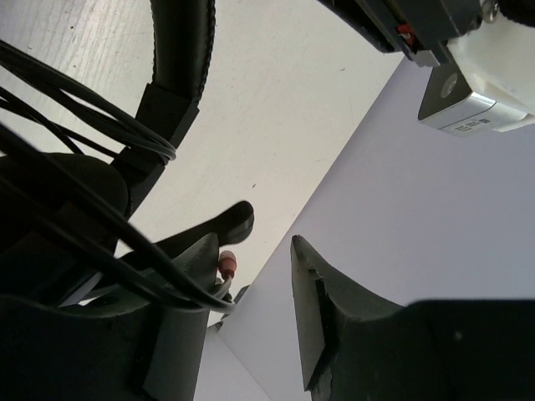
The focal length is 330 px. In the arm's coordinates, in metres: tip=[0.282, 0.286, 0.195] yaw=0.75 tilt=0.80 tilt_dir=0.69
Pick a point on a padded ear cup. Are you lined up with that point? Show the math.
Padded ear cup: at (38, 269)
Spot straight below the gripper: (245, 234)
Error right in the image ≈ -0.069 m
Error up in the image ≈ 0.037 m (measured parallel to the ground, though from here the point appears below the landing spot)
Image right, in the arm's axes = (cos(yaw), sin(yaw)) = (cos(0.75), sin(0.75)) = (0.732, 0.682)
Image up, in the arm's axes = (-sin(yaw), cos(yaw)) = (-0.682, 0.732)
Move = error right × image right + error up × image up = -0.069 × (0.732, 0.682) + 0.037 × (-0.682, 0.732) = (-0.076, -0.020) m
Target = tip + move = (0.282, 0.286) + (-0.076, -0.020) = (0.206, 0.266) m
Length of the move = √((-0.076)² + (-0.020)²) = 0.079 m
Lined up (within 0.02 m)? 0.079 ≥ 0.02, so no
